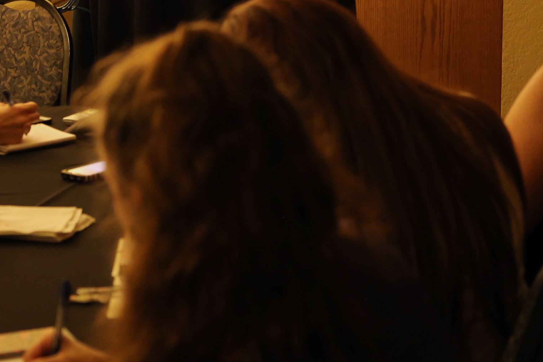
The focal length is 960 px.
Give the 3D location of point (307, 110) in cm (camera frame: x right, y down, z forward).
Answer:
(4, -9, 119)

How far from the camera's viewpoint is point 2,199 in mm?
1981

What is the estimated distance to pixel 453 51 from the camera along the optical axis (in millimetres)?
4451

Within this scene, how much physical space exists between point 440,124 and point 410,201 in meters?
0.12

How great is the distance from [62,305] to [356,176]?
1.24 feet

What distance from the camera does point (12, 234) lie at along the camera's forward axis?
175 cm

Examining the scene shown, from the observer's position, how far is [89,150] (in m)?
2.32

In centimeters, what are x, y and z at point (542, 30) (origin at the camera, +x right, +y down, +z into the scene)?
(98, -55, 364)

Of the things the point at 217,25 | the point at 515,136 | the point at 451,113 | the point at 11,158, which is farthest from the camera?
the point at 11,158

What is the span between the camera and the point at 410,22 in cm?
447

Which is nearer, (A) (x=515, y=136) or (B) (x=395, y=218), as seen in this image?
(B) (x=395, y=218)

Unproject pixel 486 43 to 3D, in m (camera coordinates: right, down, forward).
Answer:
(0.94, -0.62, 4.41)

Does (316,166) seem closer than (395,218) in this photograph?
Yes

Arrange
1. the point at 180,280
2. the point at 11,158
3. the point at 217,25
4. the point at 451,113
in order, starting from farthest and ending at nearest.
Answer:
the point at 11,158
the point at 451,113
the point at 217,25
the point at 180,280

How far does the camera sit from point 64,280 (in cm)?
141

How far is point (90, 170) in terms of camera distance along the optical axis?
2095 millimetres

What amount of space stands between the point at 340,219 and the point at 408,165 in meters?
0.17

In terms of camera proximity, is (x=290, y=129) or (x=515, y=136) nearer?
(x=290, y=129)

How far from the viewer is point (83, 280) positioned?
5.16ft

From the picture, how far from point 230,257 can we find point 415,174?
1.60 ft

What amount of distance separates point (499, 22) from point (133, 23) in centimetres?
171

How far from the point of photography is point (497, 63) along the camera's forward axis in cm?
443

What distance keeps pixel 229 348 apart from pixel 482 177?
2.02ft
